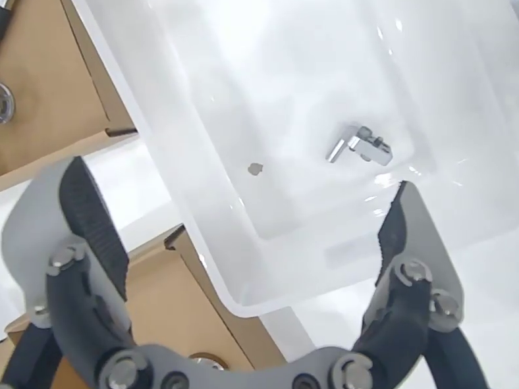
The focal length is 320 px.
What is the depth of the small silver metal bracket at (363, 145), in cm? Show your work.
Physical span: about 4.3 cm
Endpoints: (335, 143), (390, 147)
Apparent span = sqrt((390 - 335)^2 + (147 - 143)^2) = 55 px
Distance = focal length * physical span / apparent span = 320 * 4.3 / 55 = 25.0 cm
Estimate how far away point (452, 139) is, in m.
0.252
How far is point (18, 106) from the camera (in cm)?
31.4
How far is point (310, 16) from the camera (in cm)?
25.4
